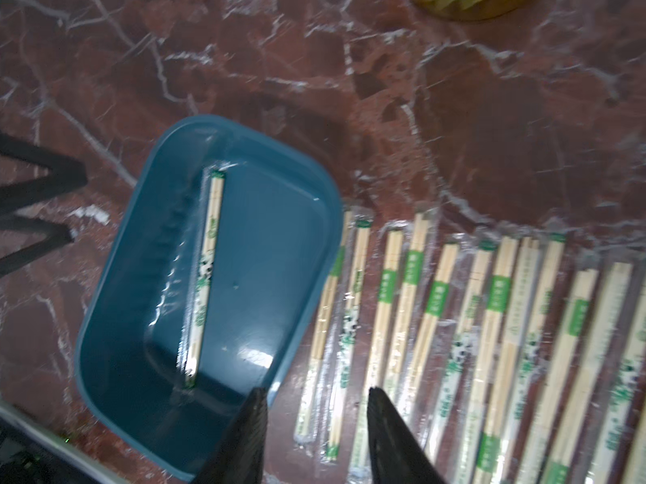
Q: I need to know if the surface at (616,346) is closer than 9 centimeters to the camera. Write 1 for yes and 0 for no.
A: 0
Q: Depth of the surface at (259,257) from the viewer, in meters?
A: 0.256 meters
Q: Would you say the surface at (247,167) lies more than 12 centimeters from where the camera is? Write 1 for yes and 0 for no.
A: 1
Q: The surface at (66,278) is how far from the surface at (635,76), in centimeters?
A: 55.8 centimeters
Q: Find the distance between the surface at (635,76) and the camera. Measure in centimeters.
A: 22.0 centimeters
